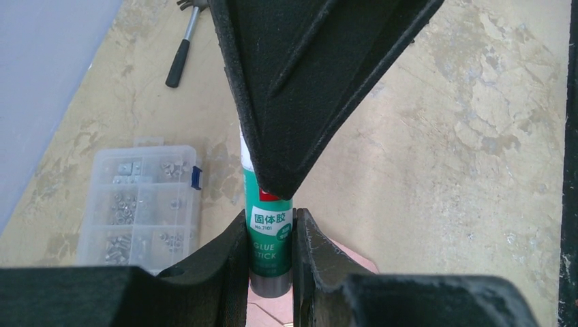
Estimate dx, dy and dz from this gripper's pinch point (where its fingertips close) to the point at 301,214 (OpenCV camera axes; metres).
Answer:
(0.012, -0.001, -0.009)

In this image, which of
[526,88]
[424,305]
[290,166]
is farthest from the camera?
[526,88]

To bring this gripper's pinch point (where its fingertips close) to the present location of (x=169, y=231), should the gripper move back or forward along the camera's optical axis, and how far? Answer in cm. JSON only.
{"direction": "forward", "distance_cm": 21.0}

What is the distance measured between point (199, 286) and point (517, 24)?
555mm

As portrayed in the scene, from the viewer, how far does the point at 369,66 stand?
83mm

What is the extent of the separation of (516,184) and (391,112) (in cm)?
17.8

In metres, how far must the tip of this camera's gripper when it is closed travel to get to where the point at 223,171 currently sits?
0.27

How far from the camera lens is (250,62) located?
0.08 metres

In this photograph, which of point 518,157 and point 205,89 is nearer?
point 518,157

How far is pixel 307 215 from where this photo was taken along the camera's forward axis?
0.14 meters

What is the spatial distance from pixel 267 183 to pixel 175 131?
0.37 meters

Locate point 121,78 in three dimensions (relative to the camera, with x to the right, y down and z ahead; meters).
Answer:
(-0.274, -0.139, 0.463)

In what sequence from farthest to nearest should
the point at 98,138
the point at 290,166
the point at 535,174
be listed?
1. the point at 98,138
2. the point at 535,174
3. the point at 290,166

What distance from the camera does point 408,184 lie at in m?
0.37

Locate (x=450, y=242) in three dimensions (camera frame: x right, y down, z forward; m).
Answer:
(0.189, 0.092, 0.349)

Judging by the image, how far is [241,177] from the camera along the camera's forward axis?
15.61 inches

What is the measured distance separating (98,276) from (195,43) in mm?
501

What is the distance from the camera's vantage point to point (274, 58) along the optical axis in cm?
8.1

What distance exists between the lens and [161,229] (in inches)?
14.11

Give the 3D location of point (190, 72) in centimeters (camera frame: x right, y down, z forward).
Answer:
(-16.0, -14.5, 45.3)

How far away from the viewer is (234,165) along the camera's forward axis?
1.320 feet

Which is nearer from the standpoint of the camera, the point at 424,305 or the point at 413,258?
the point at 424,305

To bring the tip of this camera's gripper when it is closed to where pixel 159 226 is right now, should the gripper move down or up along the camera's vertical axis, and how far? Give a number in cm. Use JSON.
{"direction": "down", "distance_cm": 4.9}

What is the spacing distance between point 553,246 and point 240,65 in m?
0.43

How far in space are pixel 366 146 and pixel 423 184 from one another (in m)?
0.09

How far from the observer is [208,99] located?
1.432 feet

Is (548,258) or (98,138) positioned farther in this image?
(98,138)
